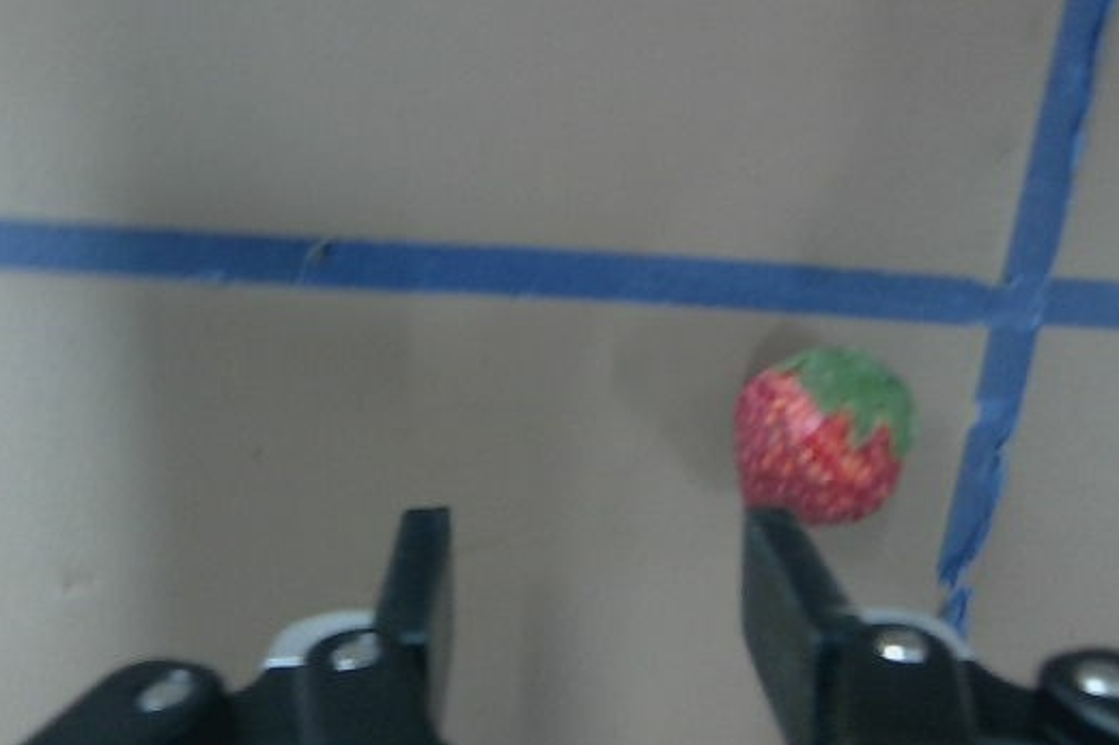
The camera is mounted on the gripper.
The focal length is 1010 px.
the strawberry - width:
0.033m
